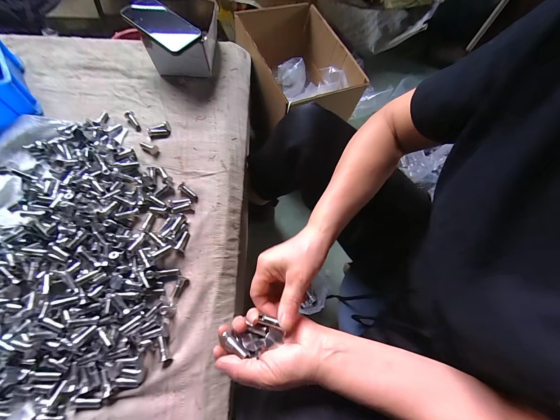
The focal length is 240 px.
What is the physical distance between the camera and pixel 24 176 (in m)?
0.438

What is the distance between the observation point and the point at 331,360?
0.245 metres

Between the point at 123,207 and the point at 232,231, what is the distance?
19.6 cm

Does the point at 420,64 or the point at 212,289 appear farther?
the point at 420,64

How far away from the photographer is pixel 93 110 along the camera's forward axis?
1.710ft

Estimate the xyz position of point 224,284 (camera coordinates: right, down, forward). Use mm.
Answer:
(-93, 124, 405)

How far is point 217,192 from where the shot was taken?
1.505 ft

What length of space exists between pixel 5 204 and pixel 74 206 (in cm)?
14.5

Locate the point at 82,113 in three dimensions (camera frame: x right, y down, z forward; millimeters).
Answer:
(-422, -207, 518)

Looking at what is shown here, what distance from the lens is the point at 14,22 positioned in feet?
3.267

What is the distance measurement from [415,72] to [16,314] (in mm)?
1493

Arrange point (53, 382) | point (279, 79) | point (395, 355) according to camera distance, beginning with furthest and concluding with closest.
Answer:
point (279, 79) → point (53, 382) → point (395, 355)

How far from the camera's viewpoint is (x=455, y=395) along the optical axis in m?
0.232

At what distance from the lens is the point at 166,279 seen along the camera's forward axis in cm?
40.0

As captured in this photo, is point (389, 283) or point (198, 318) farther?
point (389, 283)

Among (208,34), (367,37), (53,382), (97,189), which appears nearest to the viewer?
(53,382)

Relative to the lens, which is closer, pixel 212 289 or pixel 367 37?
pixel 212 289

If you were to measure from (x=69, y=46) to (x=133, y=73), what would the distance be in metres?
0.197

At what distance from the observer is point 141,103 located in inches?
21.16

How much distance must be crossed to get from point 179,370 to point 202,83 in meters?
0.564

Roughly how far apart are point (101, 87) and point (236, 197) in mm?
410

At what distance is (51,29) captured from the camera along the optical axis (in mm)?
991

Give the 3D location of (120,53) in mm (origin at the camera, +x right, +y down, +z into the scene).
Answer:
(-382, -374, 579)
